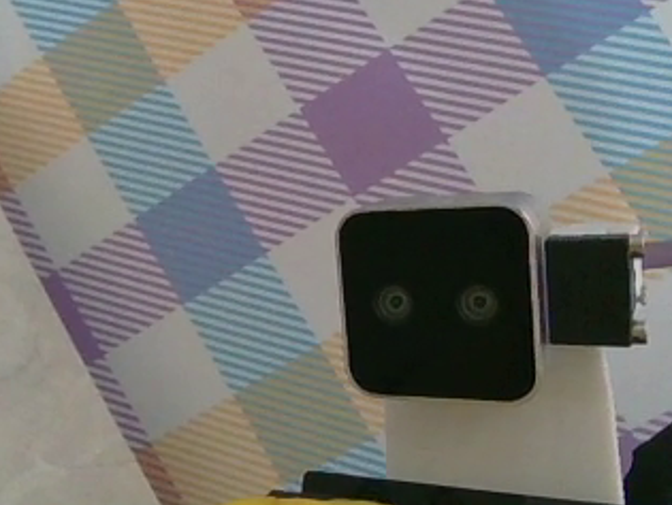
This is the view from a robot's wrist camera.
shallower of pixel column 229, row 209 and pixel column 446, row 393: pixel column 446, row 393
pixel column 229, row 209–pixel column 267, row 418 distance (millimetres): 180
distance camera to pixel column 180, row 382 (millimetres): 722
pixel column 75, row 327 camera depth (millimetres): 740
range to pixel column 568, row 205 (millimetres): 660
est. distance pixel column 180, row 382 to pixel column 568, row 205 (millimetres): 353
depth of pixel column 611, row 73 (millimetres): 651
